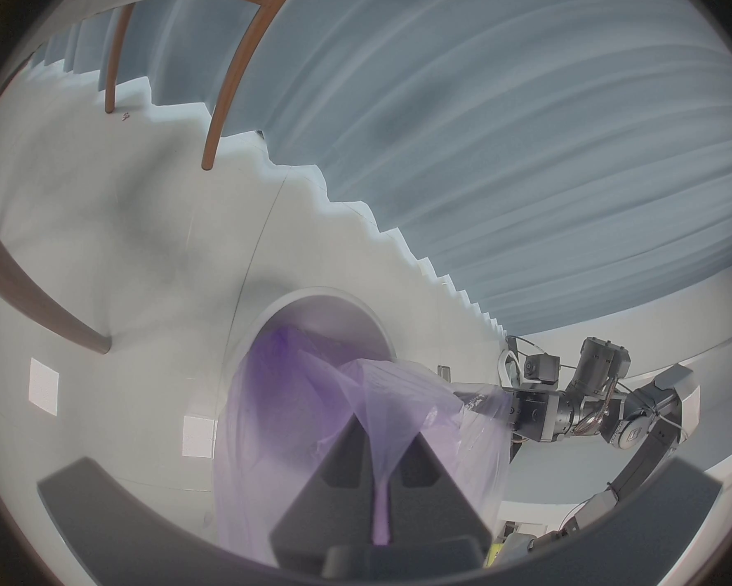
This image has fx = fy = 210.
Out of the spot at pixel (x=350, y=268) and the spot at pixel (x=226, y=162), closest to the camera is the spot at pixel (x=226, y=162).
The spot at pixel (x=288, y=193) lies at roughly twenty-two inches from the camera.
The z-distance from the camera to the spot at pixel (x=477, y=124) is sixteen inches.
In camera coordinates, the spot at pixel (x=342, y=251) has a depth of twenty-five inches.
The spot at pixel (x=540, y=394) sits six inches from the camera.
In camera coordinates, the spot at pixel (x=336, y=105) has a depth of fourteen inches.
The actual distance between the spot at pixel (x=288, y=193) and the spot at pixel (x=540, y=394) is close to twenty-six inches.
